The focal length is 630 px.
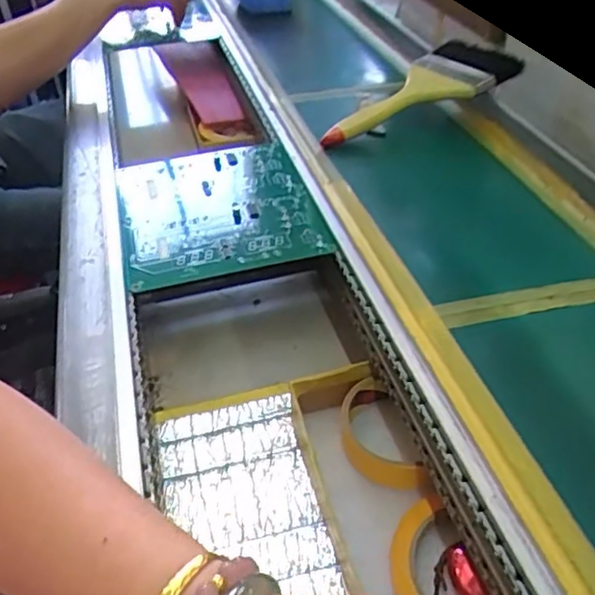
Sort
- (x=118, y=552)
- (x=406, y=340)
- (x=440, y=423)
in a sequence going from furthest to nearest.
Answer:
1. (x=406, y=340)
2. (x=440, y=423)
3. (x=118, y=552)

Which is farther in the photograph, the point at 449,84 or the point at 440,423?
the point at 449,84

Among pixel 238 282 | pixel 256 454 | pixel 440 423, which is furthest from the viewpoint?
pixel 238 282

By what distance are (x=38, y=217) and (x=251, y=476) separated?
2.188 feet

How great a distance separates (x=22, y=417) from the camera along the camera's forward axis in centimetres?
29.9

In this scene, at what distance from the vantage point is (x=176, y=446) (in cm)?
48.6

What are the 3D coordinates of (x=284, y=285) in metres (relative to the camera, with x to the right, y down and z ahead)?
(-0.013, -0.012, 0.642)

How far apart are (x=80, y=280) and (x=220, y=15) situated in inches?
30.32

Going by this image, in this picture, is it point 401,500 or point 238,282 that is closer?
point 401,500

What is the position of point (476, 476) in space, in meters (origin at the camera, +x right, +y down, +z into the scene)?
(0.096, 0.096, 0.337)

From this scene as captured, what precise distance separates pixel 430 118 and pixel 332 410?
1.068ft

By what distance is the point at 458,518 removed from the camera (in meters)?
0.355

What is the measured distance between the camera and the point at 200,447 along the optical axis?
48.6 centimetres

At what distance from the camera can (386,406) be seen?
0.491 meters

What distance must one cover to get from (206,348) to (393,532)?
249 mm

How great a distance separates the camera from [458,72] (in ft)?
2.021

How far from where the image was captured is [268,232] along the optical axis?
0.534 meters

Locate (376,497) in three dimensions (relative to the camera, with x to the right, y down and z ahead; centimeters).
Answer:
(5.5, 13.8, 43.0)

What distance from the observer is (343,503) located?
1.424 feet

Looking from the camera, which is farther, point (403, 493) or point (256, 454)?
point (256, 454)

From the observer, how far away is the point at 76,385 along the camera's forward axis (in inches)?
15.37

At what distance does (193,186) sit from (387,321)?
26.6 centimetres

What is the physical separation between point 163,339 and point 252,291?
0.102m
